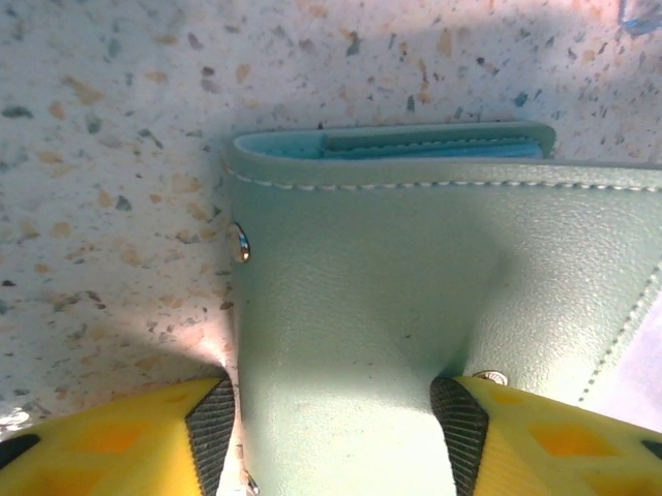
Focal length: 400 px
For the point at (638, 110) and the point at (480, 282), whose distance to the camera is larger? Answer: point at (638, 110)
Tell me if the point at (92, 16) is beyond 2.5 cm from the camera. Answer: Yes
Using depth, how far is the point at (92, 16) from the point at (205, 317) (cm)? Roughly is fine. Number only. Answer: 5
Report the depth value at the point at (50, 395). Use cm. Roughly is fine. Number only. Answer: 7
How far does the point at (309, 347) lie from the point of view of this shot (cm)? Roughly is fine. Number only. Answer: 8
How far does the point at (408, 219) sit from the point at (50, 395) (cm)? Roughly is fine. Number only. Answer: 7
